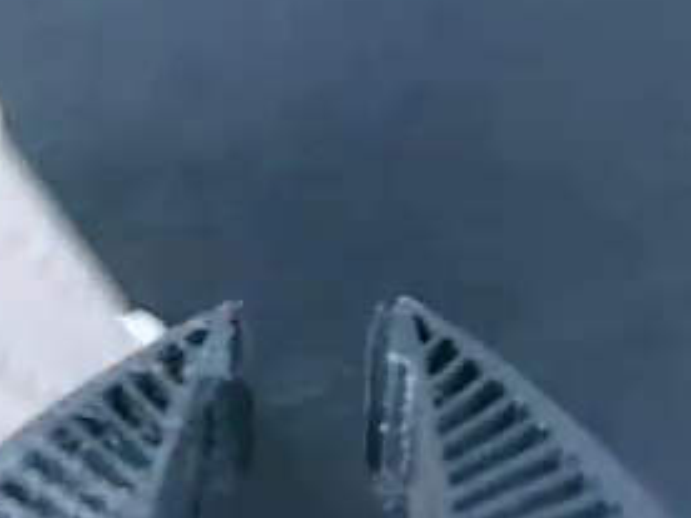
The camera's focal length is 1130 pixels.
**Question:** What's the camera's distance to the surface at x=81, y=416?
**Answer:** That's 10.9 centimetres.

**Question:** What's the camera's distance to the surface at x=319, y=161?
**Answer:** That's 36.4 centimetres.

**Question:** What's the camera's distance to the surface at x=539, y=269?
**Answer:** That's 34.4 centimetres.

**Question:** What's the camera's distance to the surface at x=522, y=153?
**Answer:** That's 35.6 centimetres.

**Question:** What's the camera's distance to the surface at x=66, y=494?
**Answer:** That's 10.0 centimetres.

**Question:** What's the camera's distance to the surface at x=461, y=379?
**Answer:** That's 11.8 centimetres.

